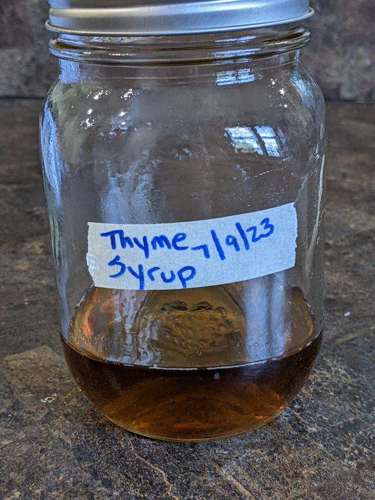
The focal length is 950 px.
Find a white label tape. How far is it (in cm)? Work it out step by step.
Position in the image: (193, 251)
Opposite edges: (88, 261), (294, 240)
Size in pixels = √((294 − 88)² + (261 − 240)²) = 207 px
Real size ≈ 5.7 cm
Distance = focal length × real size / size in pixels = 950 × 5.7 / 207 = 26.2 cm
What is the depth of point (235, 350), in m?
0.276
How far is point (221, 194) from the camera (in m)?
0.270
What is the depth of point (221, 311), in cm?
29.4
